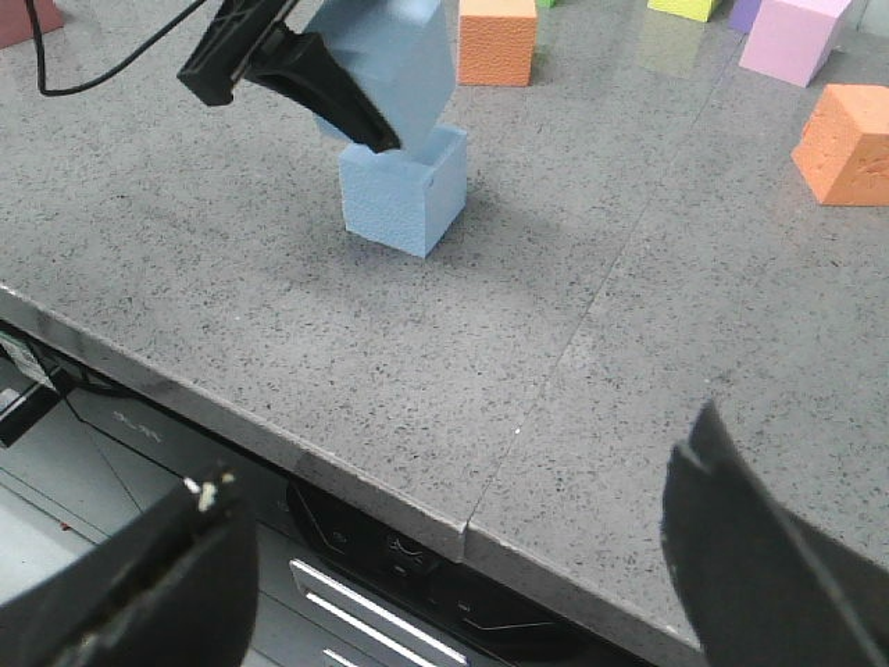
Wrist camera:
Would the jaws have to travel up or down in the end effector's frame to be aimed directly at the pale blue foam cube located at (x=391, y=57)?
up
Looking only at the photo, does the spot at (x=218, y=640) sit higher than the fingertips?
no
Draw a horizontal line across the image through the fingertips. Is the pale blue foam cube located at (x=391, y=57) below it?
no
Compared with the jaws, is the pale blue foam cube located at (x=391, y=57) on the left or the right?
left
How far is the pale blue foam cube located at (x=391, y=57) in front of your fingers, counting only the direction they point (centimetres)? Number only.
26.1
